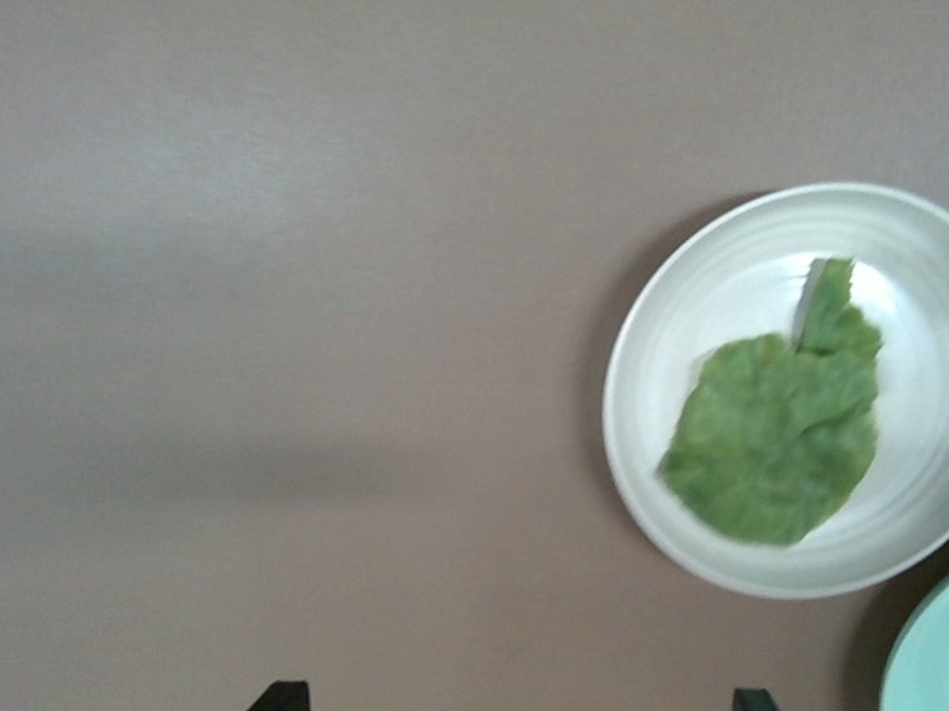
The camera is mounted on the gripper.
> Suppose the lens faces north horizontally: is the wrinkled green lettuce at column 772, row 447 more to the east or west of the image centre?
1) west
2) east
2)
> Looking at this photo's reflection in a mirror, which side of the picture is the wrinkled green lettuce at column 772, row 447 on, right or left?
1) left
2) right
1)
